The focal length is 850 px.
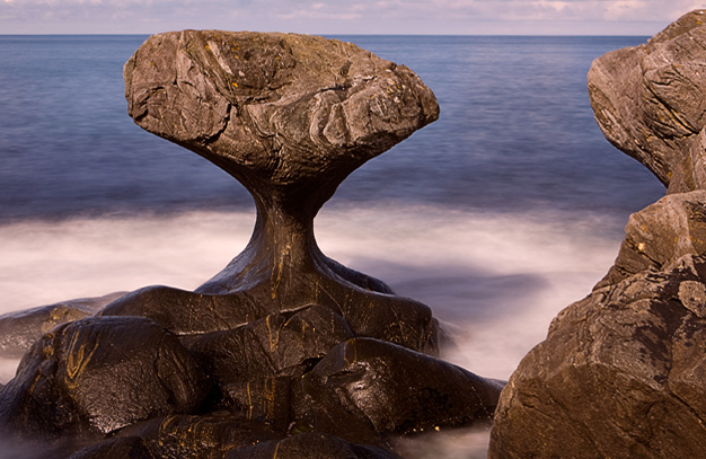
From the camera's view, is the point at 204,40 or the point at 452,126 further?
the point at 452,126

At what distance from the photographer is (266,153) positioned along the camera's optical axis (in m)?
5.18

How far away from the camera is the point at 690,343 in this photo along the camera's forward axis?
2.72 meters

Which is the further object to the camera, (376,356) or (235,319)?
(235,319)

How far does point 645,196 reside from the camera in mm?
11907

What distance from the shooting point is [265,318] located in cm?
527

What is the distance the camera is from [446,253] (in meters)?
9.22

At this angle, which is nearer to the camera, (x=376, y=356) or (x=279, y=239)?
(x=376, y=356)

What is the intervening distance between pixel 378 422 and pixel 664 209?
2021 millimetres

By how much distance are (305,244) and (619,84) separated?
87.2 inches

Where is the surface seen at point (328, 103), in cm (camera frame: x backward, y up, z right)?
(-515, 77, -15)

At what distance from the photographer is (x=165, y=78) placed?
5.23 m

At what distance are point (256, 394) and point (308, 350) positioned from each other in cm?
51

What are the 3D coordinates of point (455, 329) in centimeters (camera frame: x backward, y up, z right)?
(-682, -80, 80)

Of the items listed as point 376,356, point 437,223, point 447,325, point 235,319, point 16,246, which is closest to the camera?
point 376,356

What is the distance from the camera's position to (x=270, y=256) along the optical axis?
229 inches

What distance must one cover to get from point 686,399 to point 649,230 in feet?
2.64

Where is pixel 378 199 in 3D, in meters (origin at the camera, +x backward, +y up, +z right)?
(-11.56, 0.41, 0.34)

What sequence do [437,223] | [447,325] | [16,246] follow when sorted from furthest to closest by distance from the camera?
[437,223] → [16,246] → [447,325]

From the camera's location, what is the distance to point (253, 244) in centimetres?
612

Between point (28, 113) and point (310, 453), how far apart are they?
16442 millimetres

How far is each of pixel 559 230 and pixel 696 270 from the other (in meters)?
7.46

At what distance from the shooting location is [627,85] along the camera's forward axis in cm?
484
